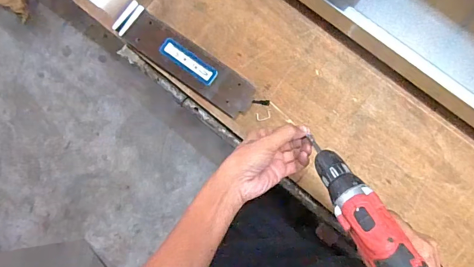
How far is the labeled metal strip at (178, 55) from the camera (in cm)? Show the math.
Opposite edges: (125, 19), (250, 107)
Physical span ~ 29.1 cm
Apparent span = sqrt((250 - 125)**2 + (107 - 19)**2) = 153 px
Focal length ~ 350 px
Depth = focal length * physical span / apparent span = 350 * 29.1 / 153 = 66.6 cm
